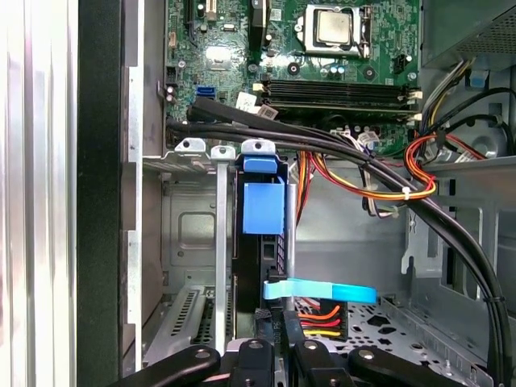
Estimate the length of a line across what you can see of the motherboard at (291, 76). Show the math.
True span ~ 24.5 cm
Opposite edges: (165, 76), (418, 76)
Span in the image = 418 - 165 = 253 px
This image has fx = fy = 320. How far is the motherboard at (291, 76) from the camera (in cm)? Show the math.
Depth = focal length * true span / span in the image = 320 * 24.5 / 253 = 31.0 cm
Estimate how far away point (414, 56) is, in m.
0.314
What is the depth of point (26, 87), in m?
0.303
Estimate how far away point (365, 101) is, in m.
0.305
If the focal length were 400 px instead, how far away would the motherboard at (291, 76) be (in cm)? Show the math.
Depth = focal length * true span / span in the image = 400 * 24.5 / 253 = 38.7 cm
